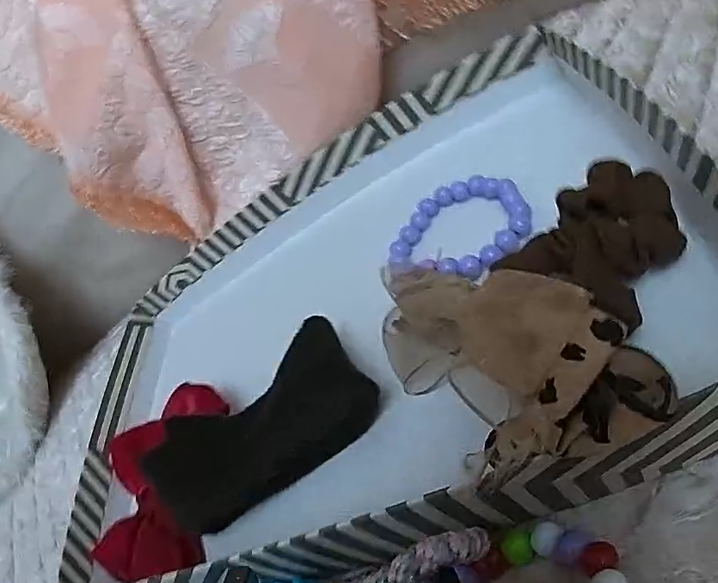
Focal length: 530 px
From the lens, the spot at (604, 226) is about 6.1 inches away.
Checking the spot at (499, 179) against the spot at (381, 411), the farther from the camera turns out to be the spot at (499, 179).
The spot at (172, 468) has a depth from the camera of 8.0 inches.
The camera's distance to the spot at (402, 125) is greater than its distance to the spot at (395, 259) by 1.9 inches.
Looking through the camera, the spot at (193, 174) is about 17.2 inches away.
